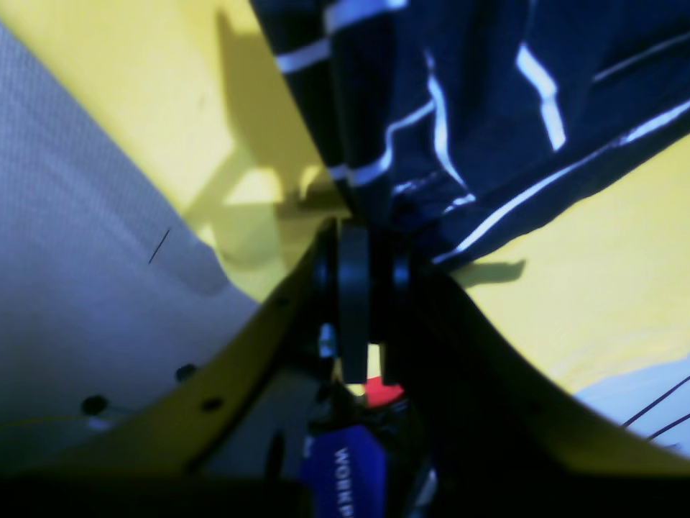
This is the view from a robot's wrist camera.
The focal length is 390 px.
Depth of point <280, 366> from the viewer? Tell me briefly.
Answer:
Depth: 6.9 cm.
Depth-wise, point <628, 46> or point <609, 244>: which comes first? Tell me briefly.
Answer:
Point <628, 46> is the nearer one.
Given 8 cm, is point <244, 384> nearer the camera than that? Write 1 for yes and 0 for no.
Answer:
1
